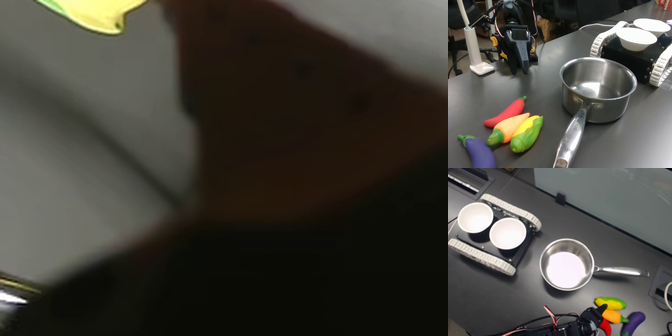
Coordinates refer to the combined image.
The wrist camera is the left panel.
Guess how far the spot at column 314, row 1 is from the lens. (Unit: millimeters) 254 millimeters from the camera.
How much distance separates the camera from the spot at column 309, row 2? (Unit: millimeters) The camera is 256 millimeters from the spot at column 309, row 2.
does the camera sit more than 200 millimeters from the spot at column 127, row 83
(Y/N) Y
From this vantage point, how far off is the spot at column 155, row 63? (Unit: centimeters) Estimated at 29.7 centimeters.
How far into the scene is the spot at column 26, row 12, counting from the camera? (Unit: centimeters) 30.5 centimeters.
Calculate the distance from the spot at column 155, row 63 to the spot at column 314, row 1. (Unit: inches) It's about 3.0 inches.
